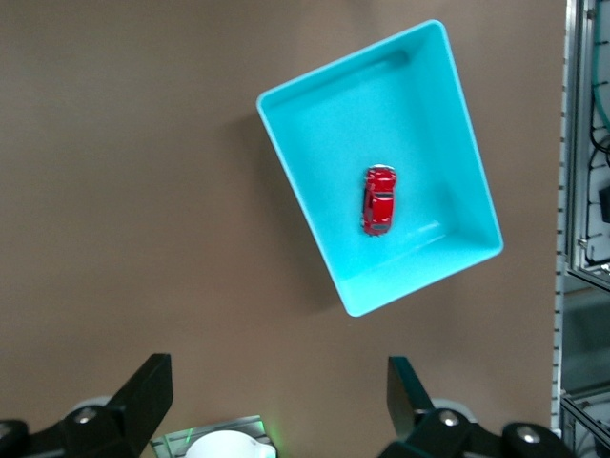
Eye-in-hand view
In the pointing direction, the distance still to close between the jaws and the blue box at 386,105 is 38.0 centimeters.
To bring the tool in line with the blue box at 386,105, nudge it right.
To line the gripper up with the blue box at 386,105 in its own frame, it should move 12.6 centimeters to the right and 19.4 centimeters up.
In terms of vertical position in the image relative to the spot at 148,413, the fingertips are further up.
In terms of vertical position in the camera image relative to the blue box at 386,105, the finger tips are further down.
